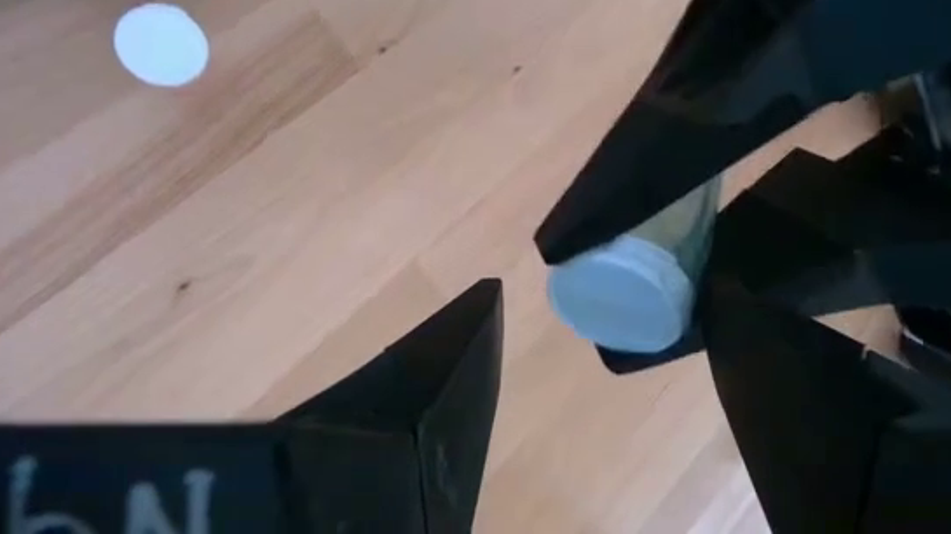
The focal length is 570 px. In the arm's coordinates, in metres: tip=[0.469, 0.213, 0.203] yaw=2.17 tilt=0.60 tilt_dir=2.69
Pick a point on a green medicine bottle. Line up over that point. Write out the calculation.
Green medicine bottle: pixel (643, 276)
Going straight down, the gripper lands at: (603, 313)
Gap right in the picture ≈ 0.002 m
Gap up in the picture ≈ 0.008 m
Picture right, in the arm's axes = (cos(yaw), sin(yaw)) = (cos(2.17), sin(2.17)) = (-0.564, 0.826)
Picture up, in the arm's axes = (-sin(yaw), cos(yaw)) = (-0.826, -0.564)
Move = gap right × picture right + gap up × picture up = 0.002 × (-0.564, 0.826) + 0.008 × (-0.826, -0.564) = (-0.008, -0.003) m
Target = tip + move = (0.469, 0.213) + (-0.008, -0.003) = (0.461, 0.210) m
Length of the move = √((-0.008)² + (-0.003)²) = 0.009 m
Lined up to begin with (within 0.02 m)? 0.009 < 0.02, so yes
